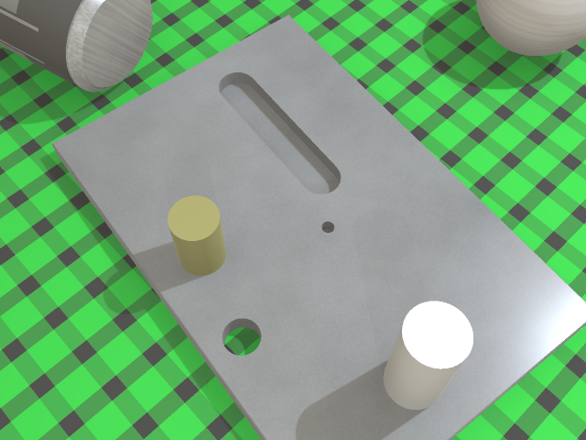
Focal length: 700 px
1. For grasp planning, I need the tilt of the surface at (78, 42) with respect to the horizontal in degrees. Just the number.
67
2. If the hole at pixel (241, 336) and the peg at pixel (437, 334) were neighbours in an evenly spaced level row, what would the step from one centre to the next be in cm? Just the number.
6
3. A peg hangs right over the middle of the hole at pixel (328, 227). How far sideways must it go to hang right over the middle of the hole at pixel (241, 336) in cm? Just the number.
6
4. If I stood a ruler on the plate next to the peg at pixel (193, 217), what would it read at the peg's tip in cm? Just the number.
3
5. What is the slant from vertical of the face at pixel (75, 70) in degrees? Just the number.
3
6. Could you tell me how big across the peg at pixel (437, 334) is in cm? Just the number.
2
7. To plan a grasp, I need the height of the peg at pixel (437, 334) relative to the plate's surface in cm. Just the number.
5
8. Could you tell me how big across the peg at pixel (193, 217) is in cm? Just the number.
2
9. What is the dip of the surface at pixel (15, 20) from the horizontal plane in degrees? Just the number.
61
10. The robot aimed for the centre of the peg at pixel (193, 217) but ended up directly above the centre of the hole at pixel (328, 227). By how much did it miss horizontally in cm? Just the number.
5
